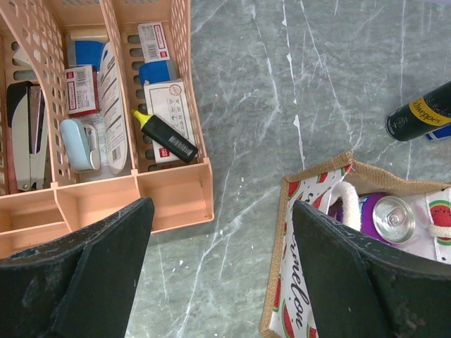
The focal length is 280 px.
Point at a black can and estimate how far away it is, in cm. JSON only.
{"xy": [426, 114], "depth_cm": 40.0}
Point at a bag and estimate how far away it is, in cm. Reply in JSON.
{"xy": [287, 317], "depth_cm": 32.0}
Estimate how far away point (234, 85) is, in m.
0.446
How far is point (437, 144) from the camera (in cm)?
49.4
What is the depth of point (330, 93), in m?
0.477
